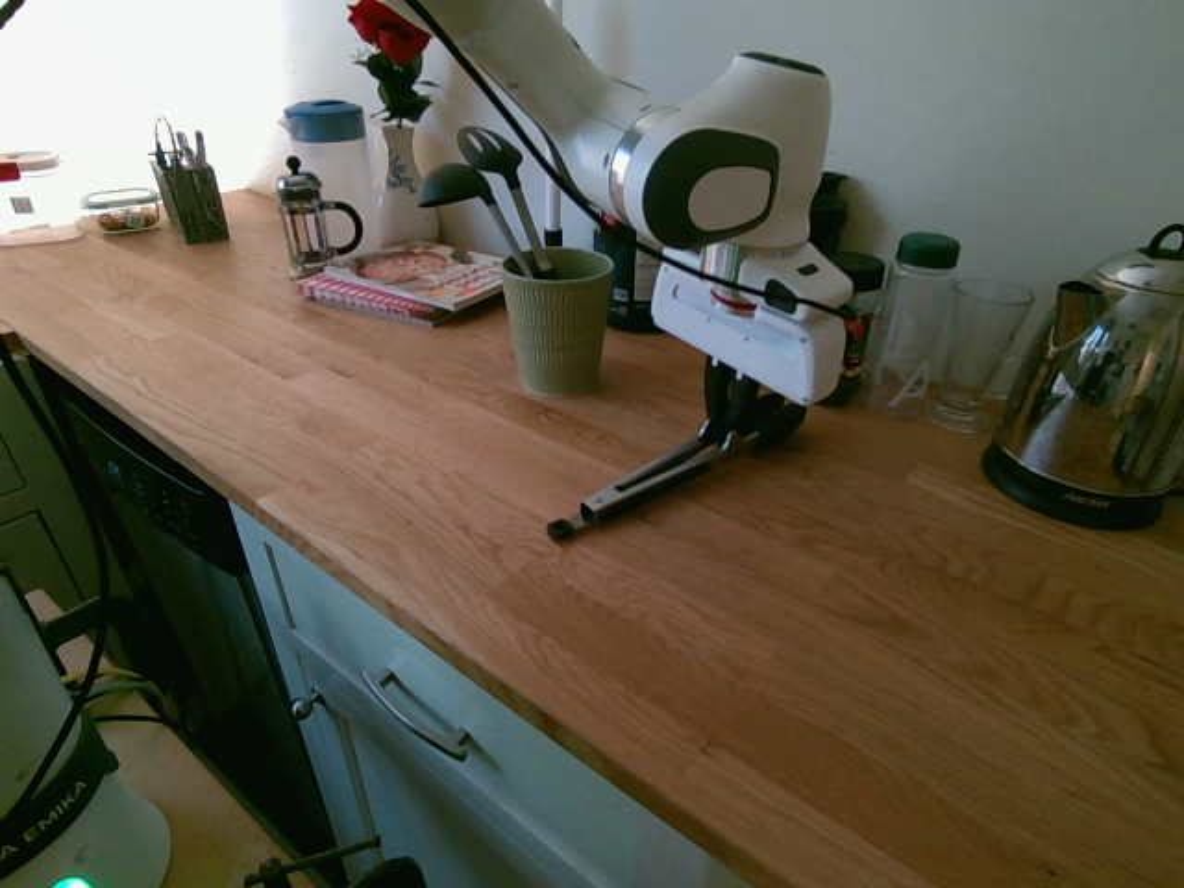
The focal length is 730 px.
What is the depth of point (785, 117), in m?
0.521
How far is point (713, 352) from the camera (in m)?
0.677
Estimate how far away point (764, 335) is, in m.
0.624
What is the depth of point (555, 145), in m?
0.577
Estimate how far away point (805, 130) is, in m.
0.531
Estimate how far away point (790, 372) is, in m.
0.613
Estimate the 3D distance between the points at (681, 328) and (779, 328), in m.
0.118
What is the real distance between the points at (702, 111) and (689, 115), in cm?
1.0
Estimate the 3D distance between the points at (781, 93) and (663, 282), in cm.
21.6
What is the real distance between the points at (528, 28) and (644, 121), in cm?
10.0
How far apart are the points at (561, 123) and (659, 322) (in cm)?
22.3
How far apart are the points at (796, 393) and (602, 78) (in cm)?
29.6
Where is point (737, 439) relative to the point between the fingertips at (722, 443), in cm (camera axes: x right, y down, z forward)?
1.2, -0.4, -1.5
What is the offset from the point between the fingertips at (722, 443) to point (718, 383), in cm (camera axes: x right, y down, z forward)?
-1.1, -5.6, -4.1
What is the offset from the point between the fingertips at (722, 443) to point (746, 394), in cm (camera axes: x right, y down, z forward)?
1.1, -4.4, -6.3
